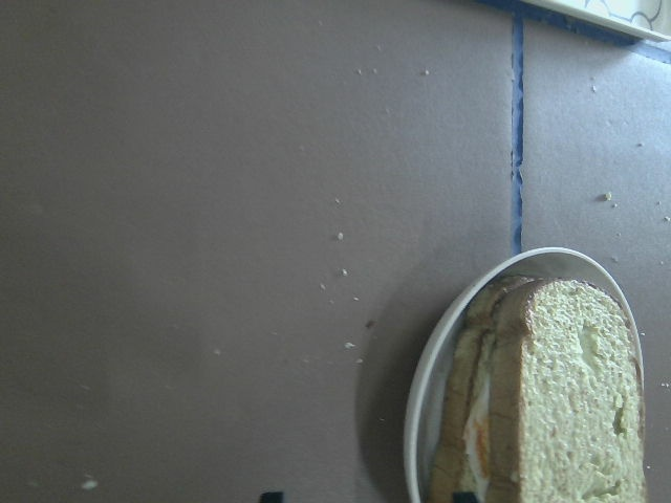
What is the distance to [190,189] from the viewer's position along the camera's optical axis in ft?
0.700

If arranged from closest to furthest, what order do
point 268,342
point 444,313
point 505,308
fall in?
1. point 268,342
2. point 505,308
3. point 444,313

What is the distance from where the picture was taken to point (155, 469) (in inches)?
8.22

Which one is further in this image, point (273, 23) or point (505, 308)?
point (505, 308)

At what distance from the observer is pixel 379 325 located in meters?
0.262

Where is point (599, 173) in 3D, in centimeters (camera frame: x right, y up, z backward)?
(19.1, 5.9, -35.4)

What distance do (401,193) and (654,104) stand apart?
10.37 inches

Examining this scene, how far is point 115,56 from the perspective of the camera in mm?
198

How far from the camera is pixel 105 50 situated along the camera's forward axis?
7.73 inches

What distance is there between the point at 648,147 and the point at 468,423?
0.922 ft

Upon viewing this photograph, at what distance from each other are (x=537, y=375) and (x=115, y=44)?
0.791ft

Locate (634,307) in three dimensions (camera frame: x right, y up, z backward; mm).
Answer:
(233, -41, -379)

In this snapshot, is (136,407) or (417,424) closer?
(136,407)

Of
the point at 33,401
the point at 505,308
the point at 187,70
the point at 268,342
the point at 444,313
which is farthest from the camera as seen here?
the point at 444,313

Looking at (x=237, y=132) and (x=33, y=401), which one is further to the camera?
(x=237, y=132)

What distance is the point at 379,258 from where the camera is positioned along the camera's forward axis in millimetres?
262

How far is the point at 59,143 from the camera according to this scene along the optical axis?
0.189 m

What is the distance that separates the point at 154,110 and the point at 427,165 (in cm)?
14.7

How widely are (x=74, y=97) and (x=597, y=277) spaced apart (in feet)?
1.002

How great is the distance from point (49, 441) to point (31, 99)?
0.132 metres

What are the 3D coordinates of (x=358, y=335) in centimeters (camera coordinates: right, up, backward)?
(1.2, -4.3, -25.6)

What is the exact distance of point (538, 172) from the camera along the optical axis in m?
0.322

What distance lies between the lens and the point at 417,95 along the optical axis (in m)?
0.272
